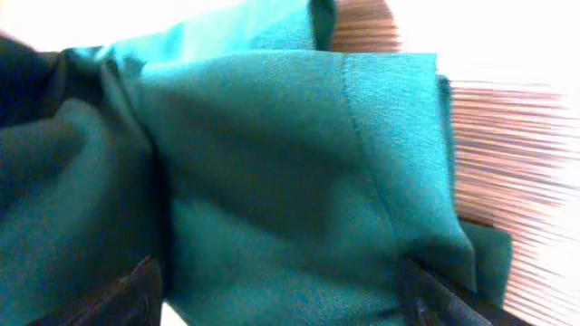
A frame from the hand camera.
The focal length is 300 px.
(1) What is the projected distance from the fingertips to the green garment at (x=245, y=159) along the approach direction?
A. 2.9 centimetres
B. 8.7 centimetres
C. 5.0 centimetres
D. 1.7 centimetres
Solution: A
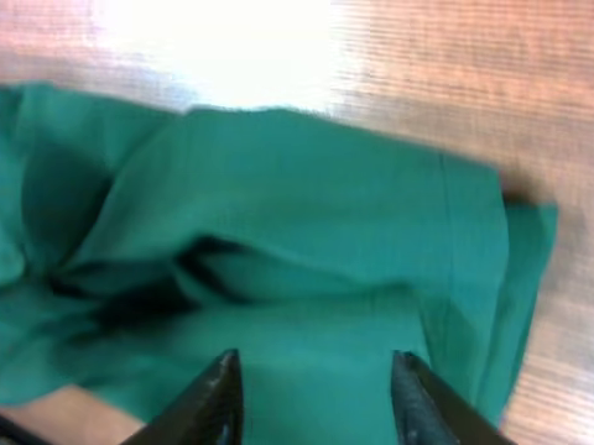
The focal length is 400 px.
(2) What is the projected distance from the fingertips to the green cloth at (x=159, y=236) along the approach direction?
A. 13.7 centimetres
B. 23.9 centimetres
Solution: A
